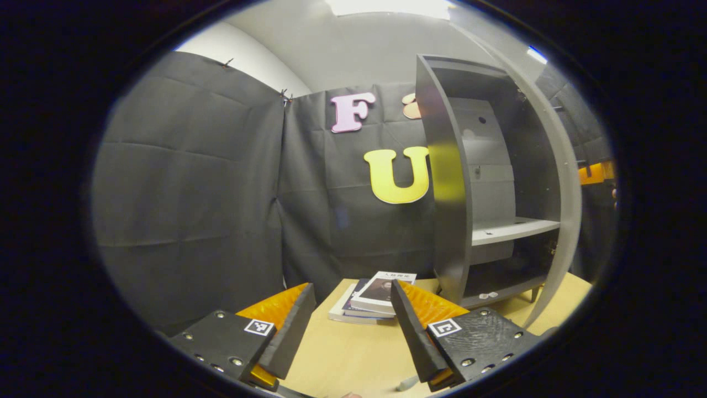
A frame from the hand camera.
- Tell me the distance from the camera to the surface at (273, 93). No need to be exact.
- 95 cm
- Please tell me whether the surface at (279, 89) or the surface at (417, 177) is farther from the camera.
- the surface at (279, 89)
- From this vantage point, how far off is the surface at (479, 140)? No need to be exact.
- 58 cm
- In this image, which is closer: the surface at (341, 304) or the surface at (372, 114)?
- the surface at (341, 304)
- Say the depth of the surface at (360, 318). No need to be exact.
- 47 cm
